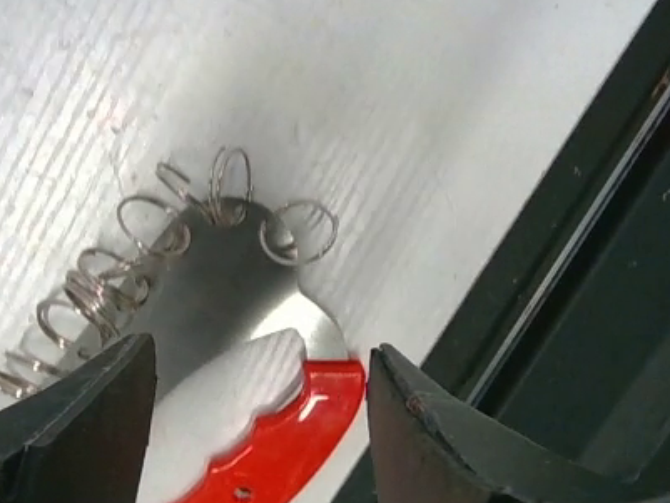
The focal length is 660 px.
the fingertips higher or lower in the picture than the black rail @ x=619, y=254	Lower
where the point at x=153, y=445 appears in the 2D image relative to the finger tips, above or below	Below
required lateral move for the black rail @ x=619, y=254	Right
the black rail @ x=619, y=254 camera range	22 centimetres
